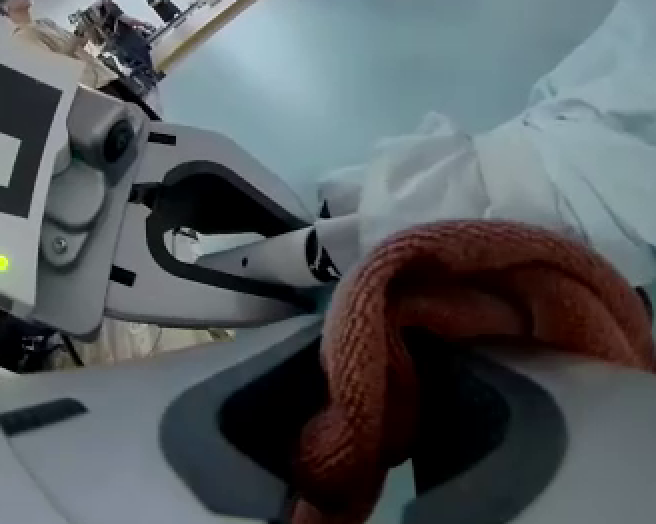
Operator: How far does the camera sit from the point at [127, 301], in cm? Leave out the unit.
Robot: 11.7
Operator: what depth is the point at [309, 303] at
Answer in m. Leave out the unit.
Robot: 0.172
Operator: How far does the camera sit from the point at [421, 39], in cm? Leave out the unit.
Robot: 23.1
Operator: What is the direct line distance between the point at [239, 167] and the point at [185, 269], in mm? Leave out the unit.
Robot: 63
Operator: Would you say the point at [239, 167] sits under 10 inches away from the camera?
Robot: Yep
